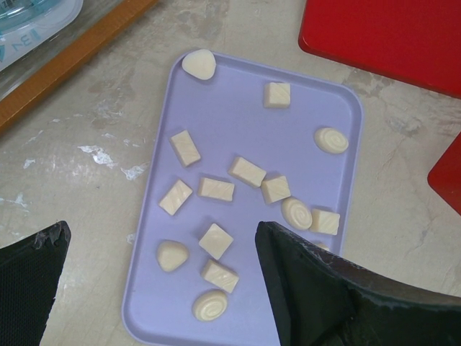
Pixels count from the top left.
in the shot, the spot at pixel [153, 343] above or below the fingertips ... Below.
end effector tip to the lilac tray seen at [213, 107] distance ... 8.4 in.
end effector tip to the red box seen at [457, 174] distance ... 13.7 in.
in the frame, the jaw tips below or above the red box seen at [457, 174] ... Below.
